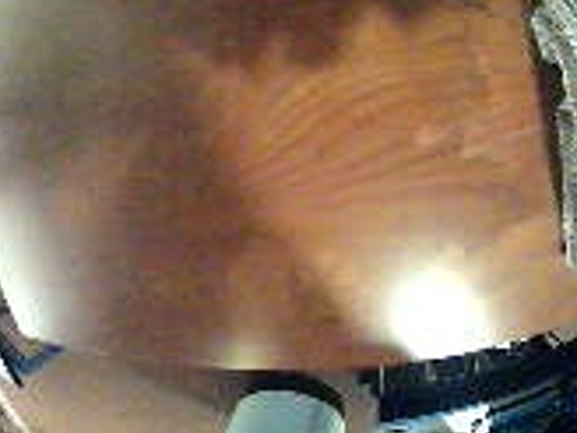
Depth of the spot at pixel x=279, y=1 from the viewer?
12.0 cm.
Is the spot at pixel x=402, y=188 at less than 5 cm from the camera?
No.
distance the spot at pixel x=86, y=110 and the spot at pixel x=156, y=12
8.6 cm.
